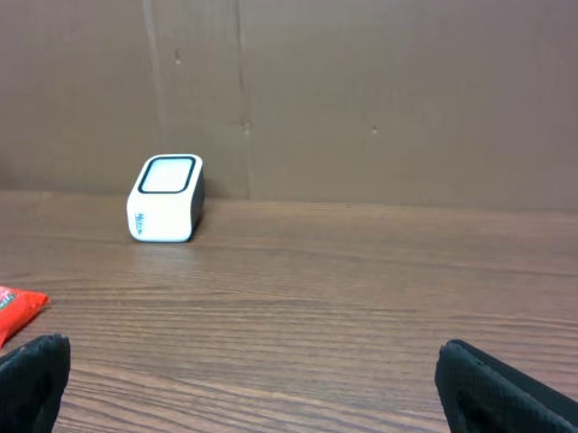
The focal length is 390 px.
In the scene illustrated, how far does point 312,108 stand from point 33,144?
1.701ft

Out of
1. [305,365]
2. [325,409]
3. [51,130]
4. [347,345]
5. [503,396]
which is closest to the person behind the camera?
[503,396]

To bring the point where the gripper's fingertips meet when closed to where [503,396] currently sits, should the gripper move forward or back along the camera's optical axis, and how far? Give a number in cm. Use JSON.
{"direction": "back", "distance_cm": 2.1}

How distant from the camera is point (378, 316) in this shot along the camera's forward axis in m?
0.389

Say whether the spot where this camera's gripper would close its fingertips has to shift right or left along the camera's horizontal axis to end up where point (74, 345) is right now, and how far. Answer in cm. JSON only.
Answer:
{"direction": "left", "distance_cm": 19.2}

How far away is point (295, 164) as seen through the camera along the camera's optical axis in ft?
2.038

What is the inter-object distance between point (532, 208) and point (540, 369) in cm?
33.6

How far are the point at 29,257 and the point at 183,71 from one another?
0.347 m

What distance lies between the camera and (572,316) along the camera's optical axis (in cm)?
39.2

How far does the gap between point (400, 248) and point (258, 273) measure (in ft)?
0.608

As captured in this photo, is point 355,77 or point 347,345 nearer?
point 347,345

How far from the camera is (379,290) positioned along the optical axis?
16.82 inches

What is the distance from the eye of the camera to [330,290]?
427mm

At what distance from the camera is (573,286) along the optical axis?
43.4 centimetres

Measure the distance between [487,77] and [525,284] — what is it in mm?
271

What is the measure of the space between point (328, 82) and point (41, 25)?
46.3 cm

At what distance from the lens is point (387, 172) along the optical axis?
1.991ft

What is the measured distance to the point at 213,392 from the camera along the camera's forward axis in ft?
1.001

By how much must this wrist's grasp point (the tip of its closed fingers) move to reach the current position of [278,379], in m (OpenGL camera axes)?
(0.001, -0.098, -0.223)

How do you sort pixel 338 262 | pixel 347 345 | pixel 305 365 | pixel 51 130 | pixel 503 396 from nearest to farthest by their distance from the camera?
pixel 503 396 → pixel 305 365 → pixel 347 345 → pixel 338 262 → pixel 51 130

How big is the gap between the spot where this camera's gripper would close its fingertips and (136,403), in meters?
0.254

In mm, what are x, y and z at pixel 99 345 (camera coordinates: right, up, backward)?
(-176, -121, -347)

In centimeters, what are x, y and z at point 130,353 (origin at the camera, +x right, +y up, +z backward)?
(-14.3, -12.4, -34.1)

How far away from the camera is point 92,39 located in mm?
580

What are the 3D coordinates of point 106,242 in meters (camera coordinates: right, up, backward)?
(-0.257, -0.036, -0.528)

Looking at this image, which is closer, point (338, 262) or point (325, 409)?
point (325, 409)
